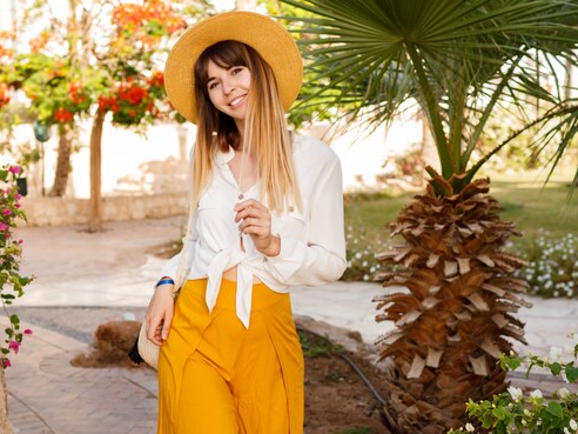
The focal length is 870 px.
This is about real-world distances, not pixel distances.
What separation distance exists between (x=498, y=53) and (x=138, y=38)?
952 cm

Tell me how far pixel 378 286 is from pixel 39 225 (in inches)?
329

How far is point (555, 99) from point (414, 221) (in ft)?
2.82

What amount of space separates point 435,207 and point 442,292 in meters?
0.40

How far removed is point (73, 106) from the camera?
42.0 ft

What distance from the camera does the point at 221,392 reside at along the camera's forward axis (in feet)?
7.73

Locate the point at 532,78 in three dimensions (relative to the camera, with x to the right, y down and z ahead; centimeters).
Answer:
(111, -63, 393)

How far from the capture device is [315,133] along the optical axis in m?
20.2

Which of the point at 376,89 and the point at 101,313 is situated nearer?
the point at 376,89

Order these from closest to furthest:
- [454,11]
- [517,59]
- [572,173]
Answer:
[454,11] → [517,59] → [572,173]

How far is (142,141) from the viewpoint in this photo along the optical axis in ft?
62.3

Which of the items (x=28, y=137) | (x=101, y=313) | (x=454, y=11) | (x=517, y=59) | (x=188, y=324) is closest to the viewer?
(x=188, y=324)

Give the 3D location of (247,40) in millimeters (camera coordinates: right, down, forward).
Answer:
(-125, -527, 2592)

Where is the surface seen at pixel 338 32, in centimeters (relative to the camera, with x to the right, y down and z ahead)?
(21, -76, 358)

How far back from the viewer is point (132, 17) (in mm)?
12675

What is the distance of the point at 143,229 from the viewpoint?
15.8 m

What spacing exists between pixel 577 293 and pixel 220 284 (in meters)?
7.44

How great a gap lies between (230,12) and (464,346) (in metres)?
2.25

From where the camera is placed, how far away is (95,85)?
1257 cm

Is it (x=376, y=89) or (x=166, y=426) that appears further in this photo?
(x=376, y=89)

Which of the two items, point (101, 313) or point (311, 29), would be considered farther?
point (101, 313)

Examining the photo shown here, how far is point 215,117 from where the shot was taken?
268 cm

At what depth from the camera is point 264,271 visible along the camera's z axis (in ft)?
7.88
